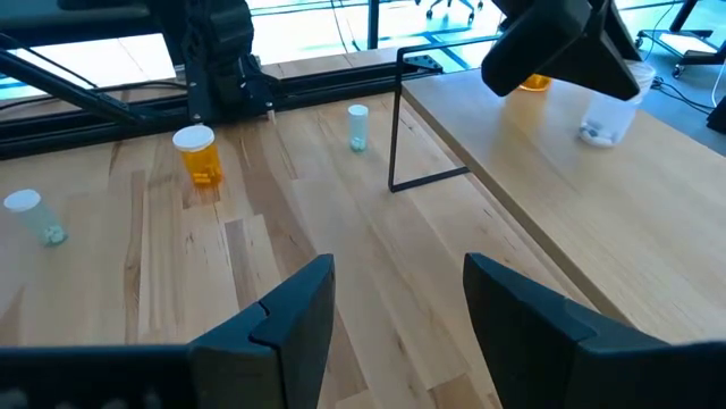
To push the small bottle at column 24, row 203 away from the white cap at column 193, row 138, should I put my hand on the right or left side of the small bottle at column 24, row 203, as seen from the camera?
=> Right
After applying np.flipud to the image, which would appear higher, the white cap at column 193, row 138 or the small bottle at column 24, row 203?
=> The small bottle
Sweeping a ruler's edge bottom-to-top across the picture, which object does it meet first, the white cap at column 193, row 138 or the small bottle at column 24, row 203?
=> The small bottle
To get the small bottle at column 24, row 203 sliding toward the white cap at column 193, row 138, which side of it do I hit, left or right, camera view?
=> Left
